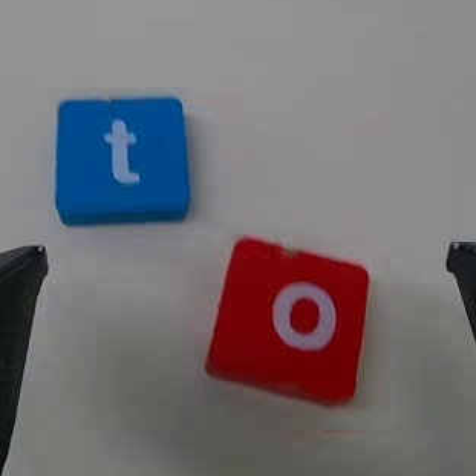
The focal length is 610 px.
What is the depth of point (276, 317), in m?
0.129
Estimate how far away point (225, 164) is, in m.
0.157
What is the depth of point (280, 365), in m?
0.125
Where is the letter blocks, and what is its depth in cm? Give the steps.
Position in the image: (290, 319)
Opposite edges: (221, 304), (363, 339)
Span in the image = sqrt((363 - 221)^2 + (339 - 304)^2) = 146 px
Actual span: about 3.1 cm
Distance from the camera = focal length * actual span / span in the image = 610 * 3.1 / 146 = 13.0 cm
